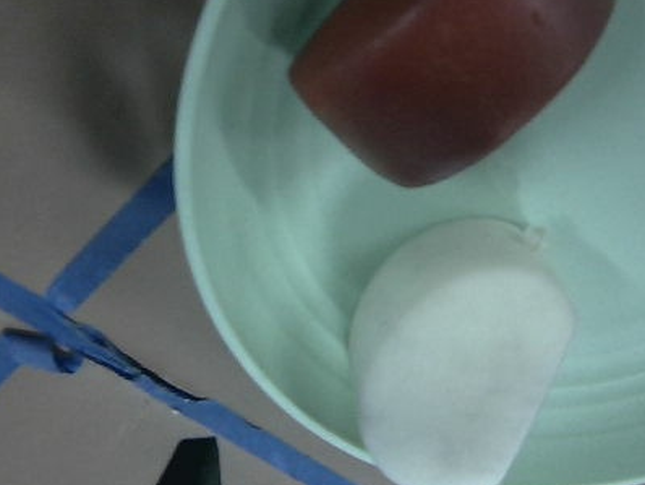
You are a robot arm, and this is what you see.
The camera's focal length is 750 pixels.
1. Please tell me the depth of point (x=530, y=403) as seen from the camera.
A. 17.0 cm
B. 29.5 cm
A
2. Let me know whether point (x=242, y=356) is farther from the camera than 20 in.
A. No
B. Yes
A
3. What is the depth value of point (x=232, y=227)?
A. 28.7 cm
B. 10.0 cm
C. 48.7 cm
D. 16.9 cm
D
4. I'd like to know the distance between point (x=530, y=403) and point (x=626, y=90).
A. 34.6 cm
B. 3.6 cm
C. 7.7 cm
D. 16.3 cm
C
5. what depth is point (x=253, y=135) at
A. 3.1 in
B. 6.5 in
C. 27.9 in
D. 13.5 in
B
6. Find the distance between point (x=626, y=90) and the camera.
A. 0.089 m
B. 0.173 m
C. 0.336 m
B
